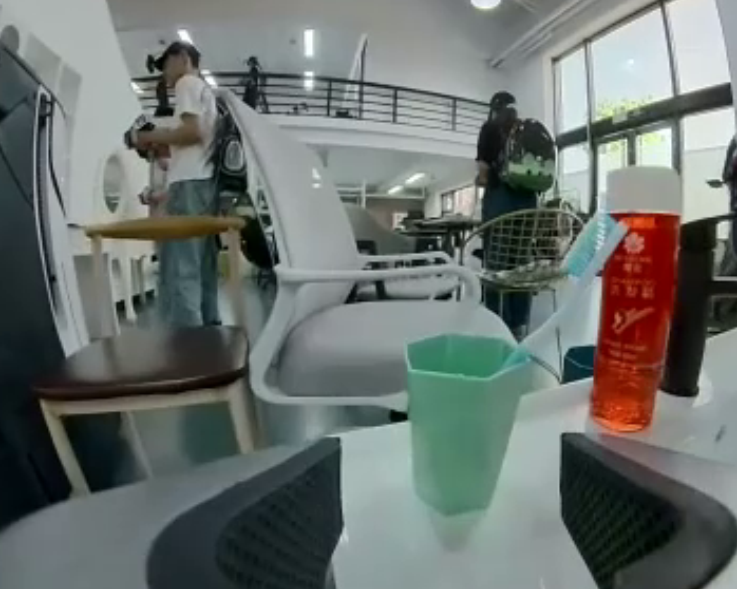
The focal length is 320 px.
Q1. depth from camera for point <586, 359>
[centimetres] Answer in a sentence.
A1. Point <586, 359> is at a depth of 78.8 centimetres.

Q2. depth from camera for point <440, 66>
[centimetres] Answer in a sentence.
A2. Point <440, 66> is at a depth of 517.5 centimetres.

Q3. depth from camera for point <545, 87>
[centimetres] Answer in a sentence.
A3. Point <545, 87> is at a depth of 448.1 centimetres.

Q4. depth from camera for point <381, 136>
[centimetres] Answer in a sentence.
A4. Point <381, 136> is at a depth of 537.9 centimetres.

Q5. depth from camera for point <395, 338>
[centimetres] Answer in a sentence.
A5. Point <395, 338> is at a depth of 56.2 centimetres.

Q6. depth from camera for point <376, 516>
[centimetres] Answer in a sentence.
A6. Point <376, 516> is at a depth of 16.6 centimetres.

